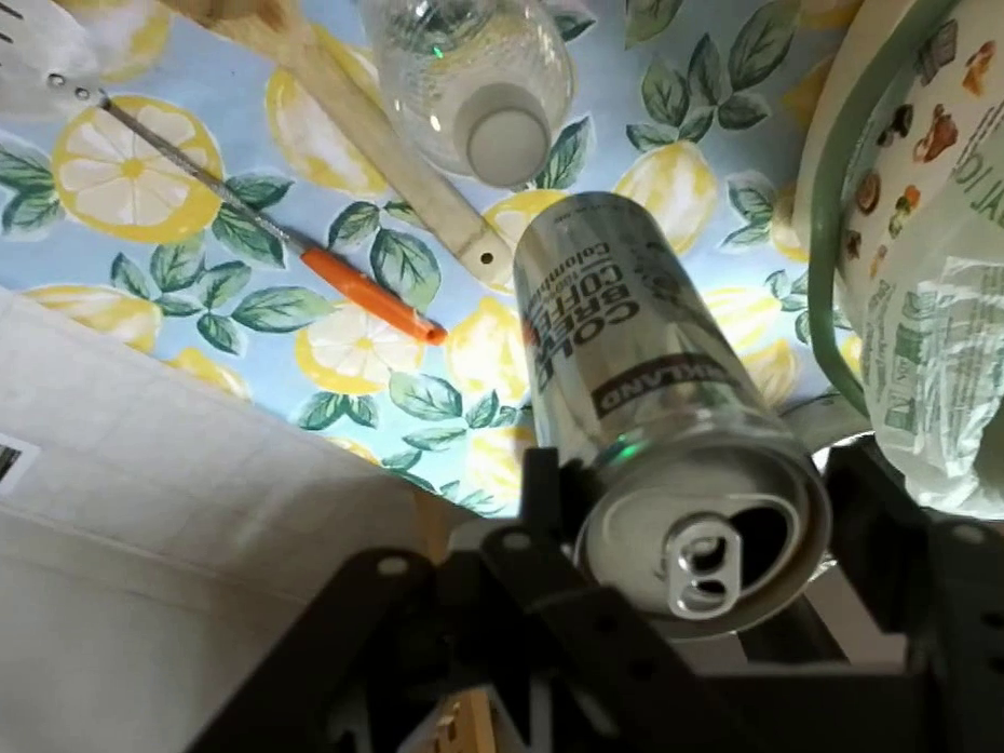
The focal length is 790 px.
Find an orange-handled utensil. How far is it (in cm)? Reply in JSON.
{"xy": [365, 292], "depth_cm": 45.8}
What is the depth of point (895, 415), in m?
0.368
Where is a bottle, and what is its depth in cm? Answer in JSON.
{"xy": [473, 65], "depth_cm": 23.4}
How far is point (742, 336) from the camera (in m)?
0.580
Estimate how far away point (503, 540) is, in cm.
12.3
